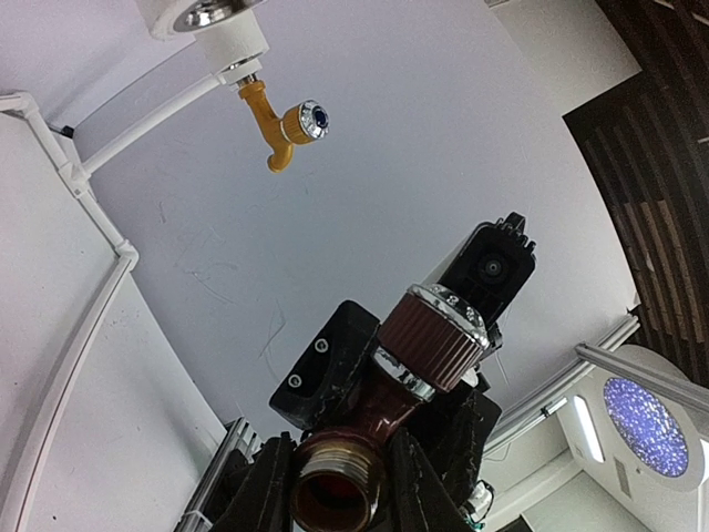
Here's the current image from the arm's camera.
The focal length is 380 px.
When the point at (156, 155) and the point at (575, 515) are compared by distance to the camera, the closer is the point at (156, 155).
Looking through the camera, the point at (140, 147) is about 69.4 cm away.
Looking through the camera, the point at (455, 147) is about 71.4 cm away.
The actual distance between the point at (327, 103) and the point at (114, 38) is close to 44.5 cm.
